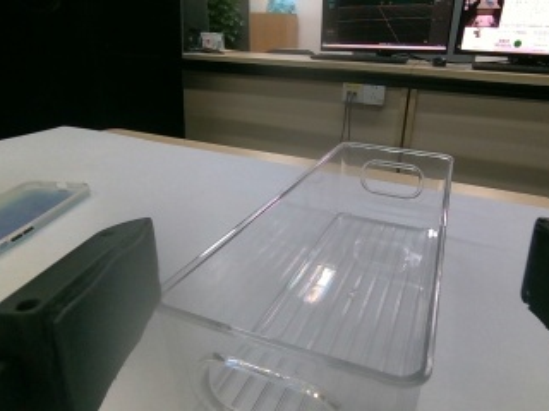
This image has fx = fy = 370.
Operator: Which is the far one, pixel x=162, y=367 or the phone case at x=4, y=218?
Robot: phone case at x=4, y=218
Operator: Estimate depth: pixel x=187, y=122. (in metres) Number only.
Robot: 1.838
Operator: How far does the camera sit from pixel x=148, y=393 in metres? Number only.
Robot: 0.190
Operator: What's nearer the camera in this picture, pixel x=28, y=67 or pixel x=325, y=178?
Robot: pixel x=325, y=178
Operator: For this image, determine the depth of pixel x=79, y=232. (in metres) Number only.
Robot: 0.340
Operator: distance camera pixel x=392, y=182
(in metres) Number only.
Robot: 0.351
